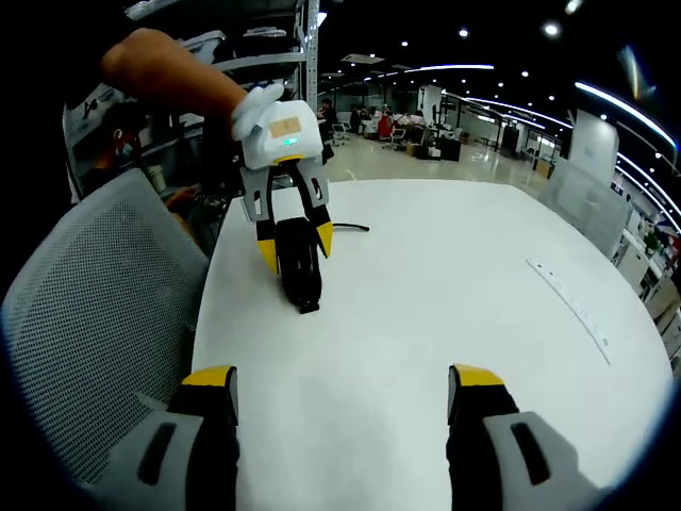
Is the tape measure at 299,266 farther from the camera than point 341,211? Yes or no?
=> no
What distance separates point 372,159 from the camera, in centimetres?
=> 363.1
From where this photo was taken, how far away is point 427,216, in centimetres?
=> 46.1
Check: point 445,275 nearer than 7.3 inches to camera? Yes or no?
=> no
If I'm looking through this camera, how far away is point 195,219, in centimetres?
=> 109.1
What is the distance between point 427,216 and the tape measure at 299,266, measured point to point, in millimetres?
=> 335
